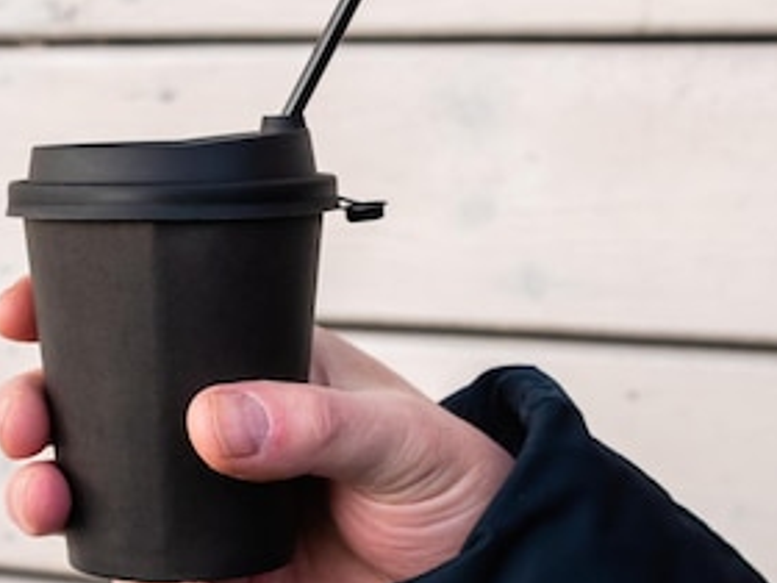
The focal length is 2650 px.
Q1. Given the point at (539, 295) and the black paper cup at (170, 334), return the one farther from the camera.
A1. The point at (539, 295).

Q2. How far back from the lens is the point at (417, 229)?
A2. I'd say 88.7 centimetres.

Q3. What distance is the black plastic lid at (178, 179) from the camera at?
A3. Looks like 62.8 centimetres.

Q4. Depth reading at the point at (148, 403)?
A4. Around 65.4 centimetres.

Q5. Camera distance of the point at (617, 365)?
A5. The point at (617, 365) sits about 86.8 centimetres away.

Q6. Tell me the distance between the black plastic lid at (178, 179) and the black paper cup at (170, 334).
A6. Around 4.1 centimetres, point to point.

